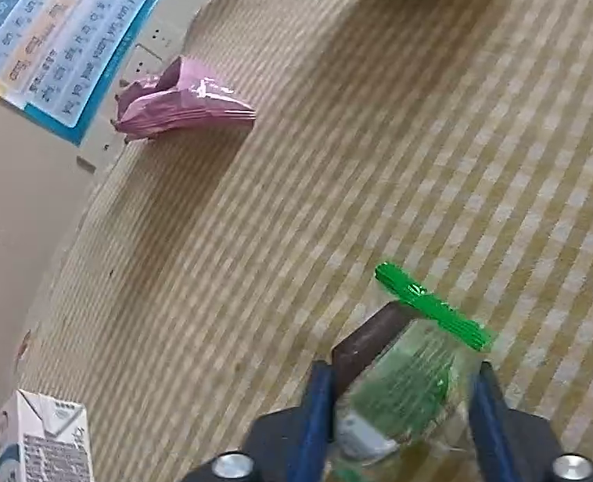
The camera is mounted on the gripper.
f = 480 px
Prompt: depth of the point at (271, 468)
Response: Estimated at 8.1cm.

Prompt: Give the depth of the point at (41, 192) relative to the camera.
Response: 71.7cm from the camera.

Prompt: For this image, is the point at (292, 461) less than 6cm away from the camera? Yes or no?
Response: no

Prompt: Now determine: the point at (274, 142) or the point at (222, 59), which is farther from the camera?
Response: I think the point at (222, 59).

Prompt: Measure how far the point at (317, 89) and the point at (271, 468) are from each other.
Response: About 19.2cm apart.

